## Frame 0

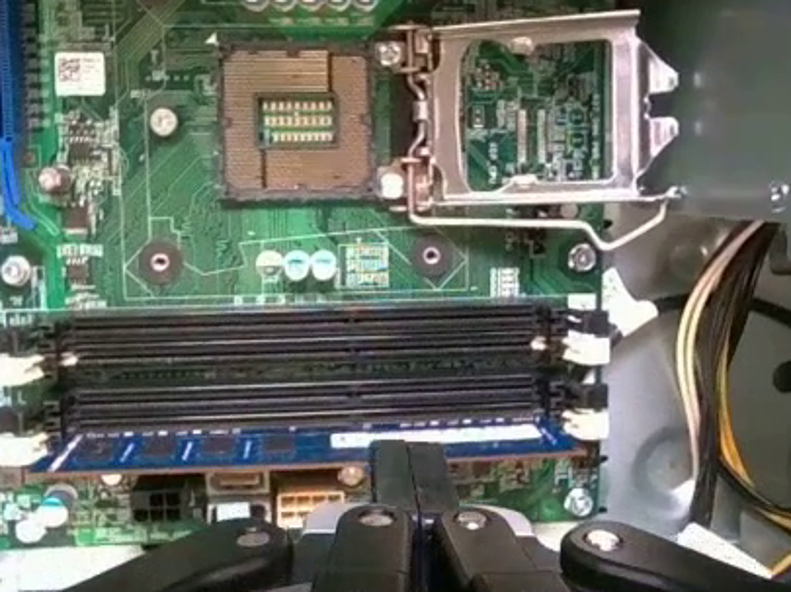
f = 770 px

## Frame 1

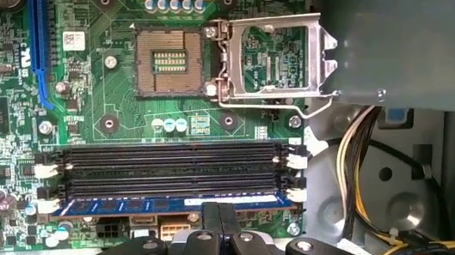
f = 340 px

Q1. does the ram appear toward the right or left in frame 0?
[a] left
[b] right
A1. a

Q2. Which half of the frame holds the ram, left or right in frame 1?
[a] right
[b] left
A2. b

